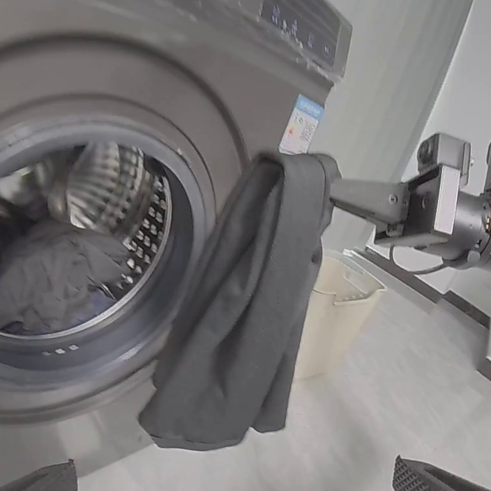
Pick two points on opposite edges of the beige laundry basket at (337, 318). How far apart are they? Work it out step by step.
Real size: about 37.7 cm
Endpoints: (320, 373), (355, 266)
Size in the image = sqrt((355 - 320)^2 + (373 - 266)^2) = 113 px
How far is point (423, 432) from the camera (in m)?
1.025
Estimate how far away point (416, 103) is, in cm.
182.3
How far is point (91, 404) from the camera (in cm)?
45.8
